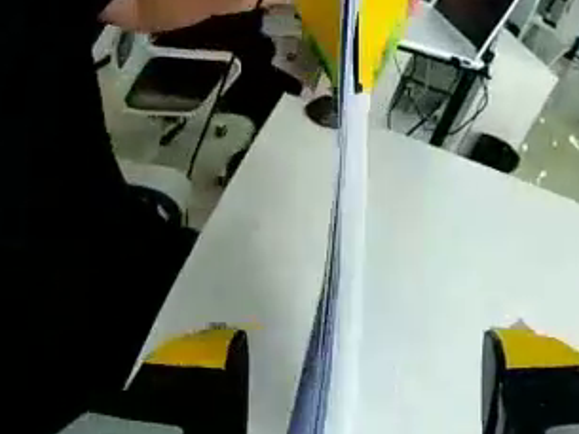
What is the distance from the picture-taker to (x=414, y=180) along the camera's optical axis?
0.562 meters

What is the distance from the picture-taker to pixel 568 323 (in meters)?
0.410

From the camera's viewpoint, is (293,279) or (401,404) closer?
(401,404)

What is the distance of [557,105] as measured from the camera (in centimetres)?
387.1

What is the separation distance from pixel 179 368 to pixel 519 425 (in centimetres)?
7.3

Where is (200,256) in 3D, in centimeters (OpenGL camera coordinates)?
(-8.5, -3.9, -37.4)

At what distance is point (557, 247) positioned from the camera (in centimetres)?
52.6

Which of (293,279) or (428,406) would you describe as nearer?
(428,406)

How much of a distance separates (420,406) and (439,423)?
0.024 m

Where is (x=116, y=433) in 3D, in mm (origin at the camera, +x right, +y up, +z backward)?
(-35, -42, -64)

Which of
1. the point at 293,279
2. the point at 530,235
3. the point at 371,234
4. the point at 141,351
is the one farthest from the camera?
the point at 530,235

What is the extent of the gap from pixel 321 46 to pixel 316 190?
0.353m

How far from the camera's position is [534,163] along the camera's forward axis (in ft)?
8.661

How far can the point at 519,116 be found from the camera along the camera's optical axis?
1.806 m

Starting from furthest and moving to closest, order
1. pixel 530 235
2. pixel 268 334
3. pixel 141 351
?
pixel 530 235 → pixel 268 334 → pixel 141 351

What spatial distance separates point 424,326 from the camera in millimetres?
373

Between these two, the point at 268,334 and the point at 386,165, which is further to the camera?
the point at 386,165

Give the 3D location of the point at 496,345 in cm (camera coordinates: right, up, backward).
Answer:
(5.2, -3.6, -9.2)

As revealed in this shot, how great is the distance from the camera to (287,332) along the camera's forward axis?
33.9 centimetres

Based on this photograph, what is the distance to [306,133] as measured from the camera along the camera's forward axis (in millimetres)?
580

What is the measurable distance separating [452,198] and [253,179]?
0.967ft

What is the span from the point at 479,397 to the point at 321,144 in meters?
0.397

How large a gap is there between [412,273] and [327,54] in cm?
33.4
